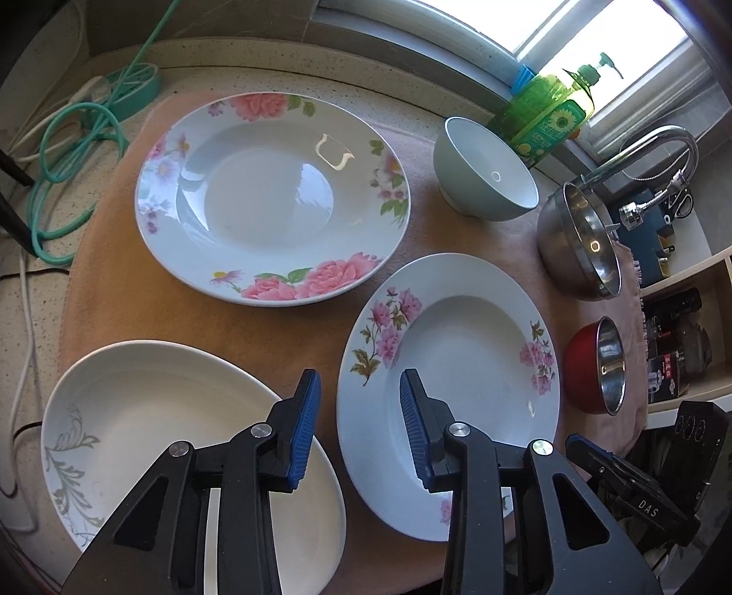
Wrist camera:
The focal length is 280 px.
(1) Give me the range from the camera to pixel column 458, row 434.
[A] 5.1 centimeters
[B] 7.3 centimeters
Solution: B
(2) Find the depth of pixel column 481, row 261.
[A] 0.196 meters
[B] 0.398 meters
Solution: A
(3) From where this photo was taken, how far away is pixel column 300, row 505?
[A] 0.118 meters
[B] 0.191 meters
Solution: A
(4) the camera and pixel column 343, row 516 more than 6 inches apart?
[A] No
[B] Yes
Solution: A
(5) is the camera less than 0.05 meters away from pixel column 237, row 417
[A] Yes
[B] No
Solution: B
